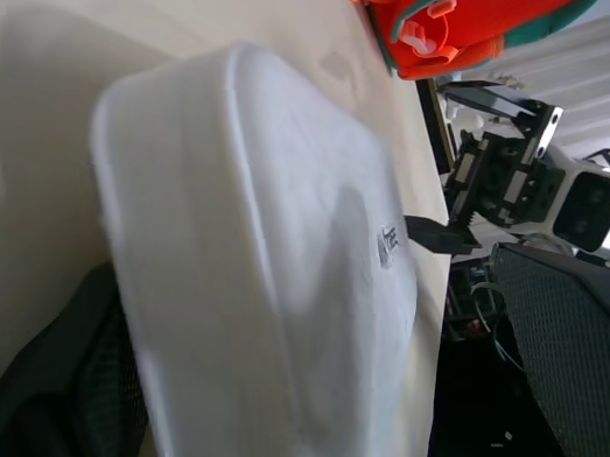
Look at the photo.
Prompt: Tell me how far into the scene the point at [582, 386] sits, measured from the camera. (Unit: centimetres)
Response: 7cm or so.

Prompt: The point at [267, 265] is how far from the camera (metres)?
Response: It's about 0.06m away.

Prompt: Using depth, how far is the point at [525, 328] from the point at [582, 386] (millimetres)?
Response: About 18mm, straight-line.

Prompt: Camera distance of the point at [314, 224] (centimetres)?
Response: The point at [314, 224] sits about 8cm away.

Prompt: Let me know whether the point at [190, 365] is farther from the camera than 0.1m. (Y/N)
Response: N

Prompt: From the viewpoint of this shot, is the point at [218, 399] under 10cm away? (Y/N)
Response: Y

